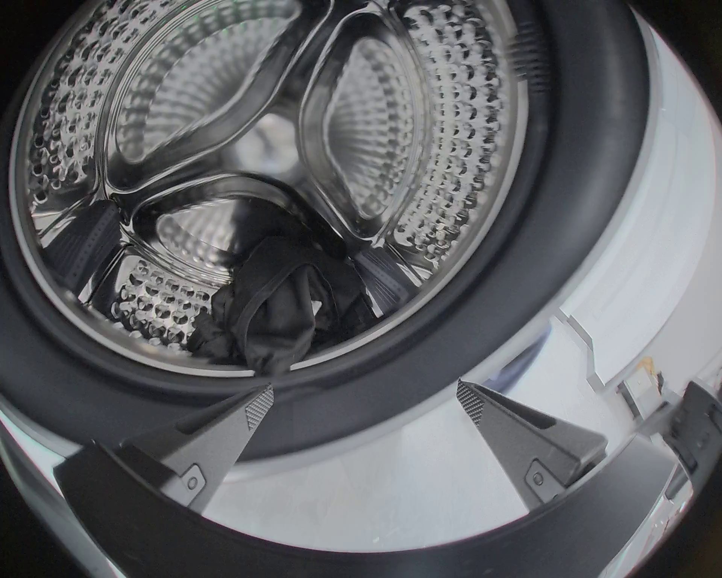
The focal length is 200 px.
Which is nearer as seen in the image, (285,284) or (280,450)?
(280,450)

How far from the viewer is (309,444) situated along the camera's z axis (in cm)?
11.7

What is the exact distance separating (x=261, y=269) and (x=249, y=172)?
0.436ft

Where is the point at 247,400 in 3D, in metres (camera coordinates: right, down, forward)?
(-0.052, 0.052, 0.075)

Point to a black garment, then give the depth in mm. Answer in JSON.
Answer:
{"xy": [279, 309], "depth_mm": 182}

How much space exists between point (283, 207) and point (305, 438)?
0.906 ft

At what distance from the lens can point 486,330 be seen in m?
0.123

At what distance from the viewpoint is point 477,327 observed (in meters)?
0.129

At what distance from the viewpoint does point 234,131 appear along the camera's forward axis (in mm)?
164

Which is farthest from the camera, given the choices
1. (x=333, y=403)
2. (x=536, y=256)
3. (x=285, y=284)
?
(x=285, y=284)

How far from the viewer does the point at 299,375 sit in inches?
6.05

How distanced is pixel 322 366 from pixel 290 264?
112 mm

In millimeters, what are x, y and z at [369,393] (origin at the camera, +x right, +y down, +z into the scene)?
(7, 86, 148)

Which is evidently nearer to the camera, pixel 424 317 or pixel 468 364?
pixel 468 364

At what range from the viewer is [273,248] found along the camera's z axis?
0.225 meters

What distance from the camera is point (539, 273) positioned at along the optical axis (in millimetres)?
94

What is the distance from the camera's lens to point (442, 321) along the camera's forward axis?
153 mm

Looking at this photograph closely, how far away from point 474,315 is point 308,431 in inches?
5.98
